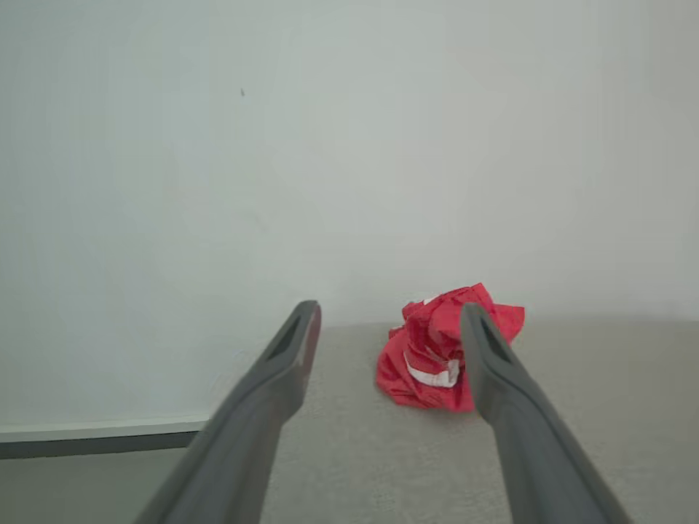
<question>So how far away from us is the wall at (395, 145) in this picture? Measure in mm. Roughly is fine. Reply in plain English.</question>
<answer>It's 517 mm away.</answer>
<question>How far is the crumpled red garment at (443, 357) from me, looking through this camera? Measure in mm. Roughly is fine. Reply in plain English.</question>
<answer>Close to 295 mm.</answer>
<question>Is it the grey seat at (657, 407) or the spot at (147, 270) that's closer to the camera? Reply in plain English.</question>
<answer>The grey seat at (657, 407) is in front.</answer>
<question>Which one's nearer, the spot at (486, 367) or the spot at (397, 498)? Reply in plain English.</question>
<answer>Going with the spot at (486, 367).</answer>
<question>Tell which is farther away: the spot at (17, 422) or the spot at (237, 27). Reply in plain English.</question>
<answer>I think the spot at (17, 422).</answer>
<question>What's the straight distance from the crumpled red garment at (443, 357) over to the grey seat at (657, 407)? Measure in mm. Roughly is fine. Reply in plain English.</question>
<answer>About 248 mm.</answer>
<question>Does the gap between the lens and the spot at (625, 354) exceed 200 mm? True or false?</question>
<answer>True</answer>
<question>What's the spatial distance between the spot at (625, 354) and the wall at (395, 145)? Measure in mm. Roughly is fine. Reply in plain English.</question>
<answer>roughly 424 mm</answer>
